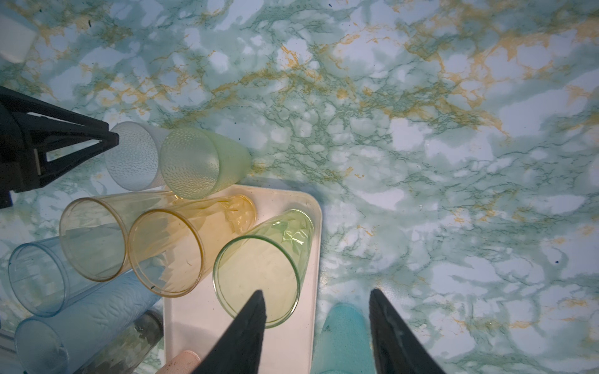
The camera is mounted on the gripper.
| the tray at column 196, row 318 offset left or right of the gripper (inches) | left 8.1 |
| the pale green tumbler at column 204, row 161 lateral displacement from the fingertips (inches) | left 4.7 |
| forward gripper travel left to the tall blue tumbler at column 67, row 340 (inches) | 3.1 |
| Gripper-view vertical move to the tray | down |
| wrist-cam fingertip alignment to the tall blue tumbler at column 67, row 340 (inches) | left 11.4; down 7.0 |
